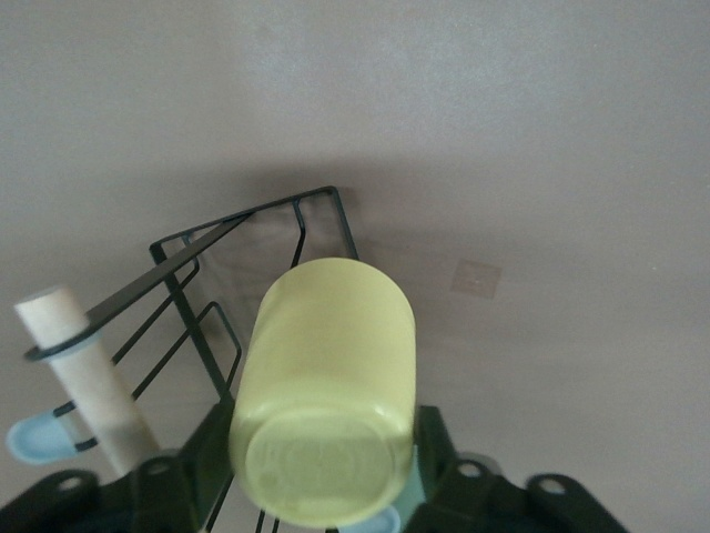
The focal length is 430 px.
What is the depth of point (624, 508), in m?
0.345
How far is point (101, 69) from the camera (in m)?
0.260
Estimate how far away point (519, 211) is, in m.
0.274
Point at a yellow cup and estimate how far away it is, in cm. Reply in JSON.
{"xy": [322, 441], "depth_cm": 12.6}
